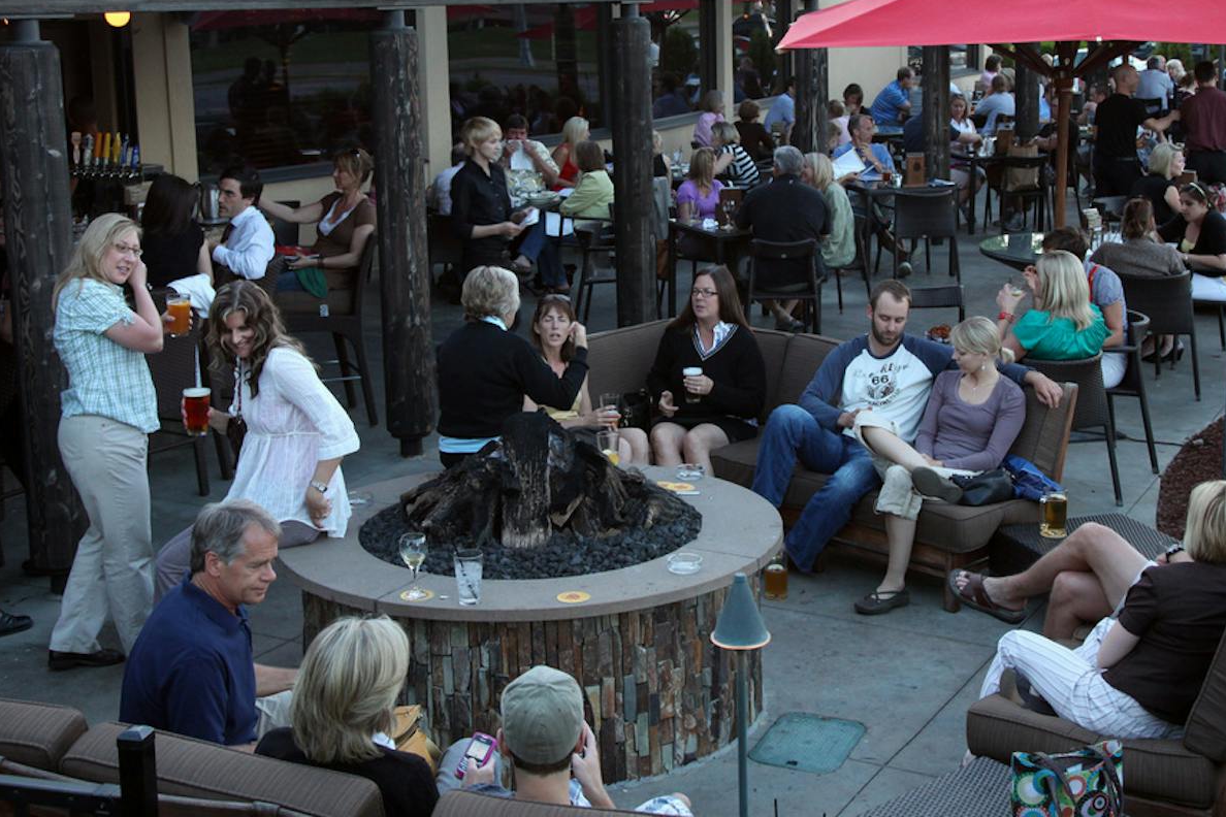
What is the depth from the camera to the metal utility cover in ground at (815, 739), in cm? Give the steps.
Opposite edges: (750, 759), (866, 728)
True size across the line of sight ≈ 41.1 cm
Size in pixels = √((866 − 750)² + (759 − 728)²) = 120 px
Focal length ≈ 1510 px
Distance from the camera = focal length × true size ÷ size in pixels = 1510 × 41.1 ÷ 120 = 517.2 cm
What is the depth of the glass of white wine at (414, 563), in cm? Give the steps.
Opposite edges: (412, 532), (416, 601)
True size across the line of sight ≈ 23.1 cm
Size in pixels = √((416 − 412)² + (601 − 532)²) = 69 px
Distance from the camera = focal length × true size ÷ size in pixels = 1510 × 23.1 ÷ 69 = 505.5 cm
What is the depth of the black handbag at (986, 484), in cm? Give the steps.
Opposite edges: (954, 503), (1015, 493)
True size across the line of sight ≈ 25.7 cm
Size in pixels = √((1015 − 954)² + (503 − 493)²) = 62 px
Distance from the camera = focal length × true size ÷ size in pixels = 1510 × 25.7 ÷ 62 = 625.9 cm
